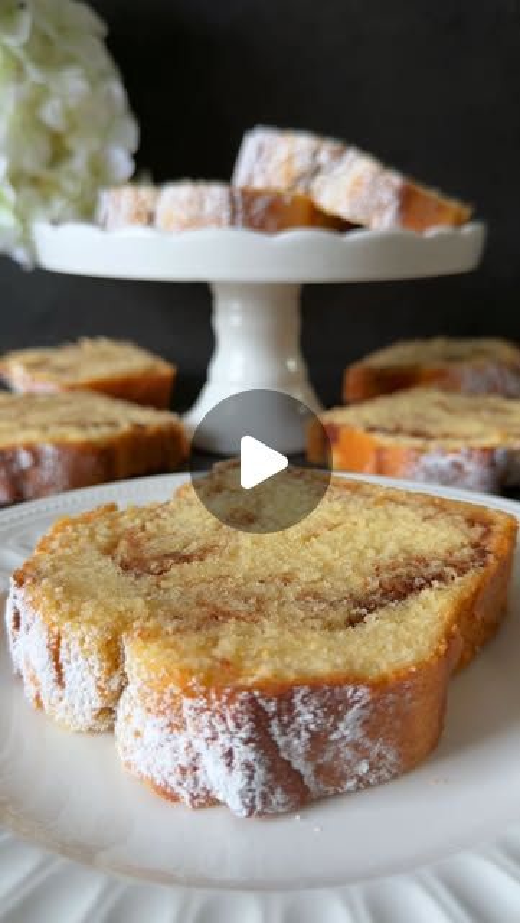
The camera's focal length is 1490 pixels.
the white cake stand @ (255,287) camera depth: 36.5 inches.
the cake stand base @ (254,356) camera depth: 37.4 inches.
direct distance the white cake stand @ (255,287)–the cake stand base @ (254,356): 1.9 inches.
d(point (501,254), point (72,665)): 28.5 inches.
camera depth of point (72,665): 23.3 inches.
